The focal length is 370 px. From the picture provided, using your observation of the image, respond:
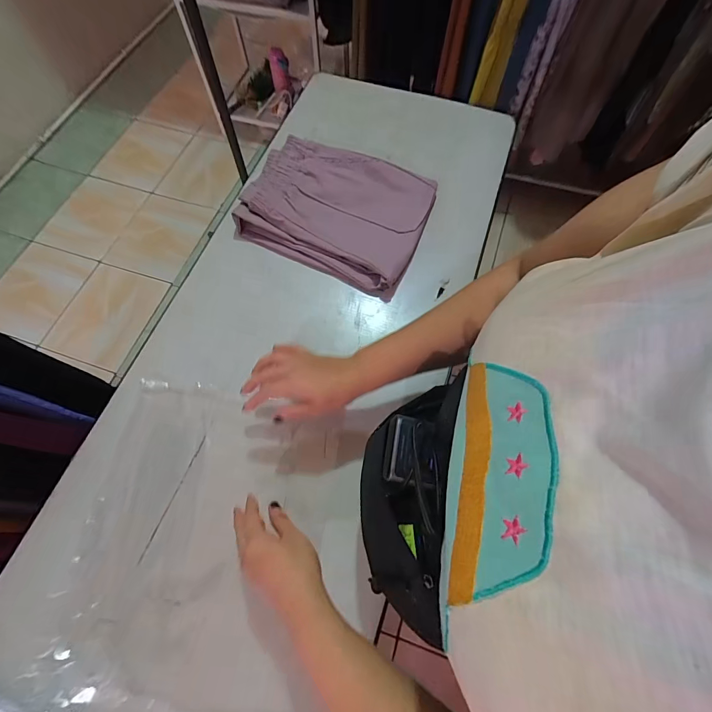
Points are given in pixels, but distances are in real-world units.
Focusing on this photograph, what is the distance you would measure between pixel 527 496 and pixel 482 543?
0.034 m

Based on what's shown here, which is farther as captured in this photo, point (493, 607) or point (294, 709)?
point (294, 709)

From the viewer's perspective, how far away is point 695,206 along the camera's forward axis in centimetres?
19.7

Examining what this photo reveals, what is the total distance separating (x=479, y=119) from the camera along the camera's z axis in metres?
0.741

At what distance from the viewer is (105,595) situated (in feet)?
1.428

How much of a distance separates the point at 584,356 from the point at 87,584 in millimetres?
567

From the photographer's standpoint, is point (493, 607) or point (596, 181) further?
point (596, 181)

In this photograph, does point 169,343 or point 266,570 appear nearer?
point 266,570

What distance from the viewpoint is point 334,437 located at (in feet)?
1.680

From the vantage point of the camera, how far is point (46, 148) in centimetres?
154.6

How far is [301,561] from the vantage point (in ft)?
1.159

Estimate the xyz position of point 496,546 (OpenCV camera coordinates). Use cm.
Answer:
(6.8, 9.2, 18.1)

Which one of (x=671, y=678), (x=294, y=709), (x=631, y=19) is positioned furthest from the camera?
(x=631, y=19)

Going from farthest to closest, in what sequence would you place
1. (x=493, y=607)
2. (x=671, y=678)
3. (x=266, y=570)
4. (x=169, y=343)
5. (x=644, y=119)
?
(x=644, y=119) → (x=169, y=343) → (x=266, y=570) → (x=493, y=607) → (x=671, y=678)

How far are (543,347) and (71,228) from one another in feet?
5.974

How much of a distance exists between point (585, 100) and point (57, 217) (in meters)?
1.959

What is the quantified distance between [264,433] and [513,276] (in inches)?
14.45

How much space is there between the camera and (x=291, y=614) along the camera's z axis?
12.96 inches

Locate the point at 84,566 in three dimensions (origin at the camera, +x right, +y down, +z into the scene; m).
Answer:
(-0.325, 0.252, 0.446)

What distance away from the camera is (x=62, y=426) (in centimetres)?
50.2

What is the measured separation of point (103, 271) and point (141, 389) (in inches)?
46.43

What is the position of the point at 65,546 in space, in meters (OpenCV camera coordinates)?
(-0.354, 0.232, 0.453)

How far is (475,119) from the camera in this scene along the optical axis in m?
0.742
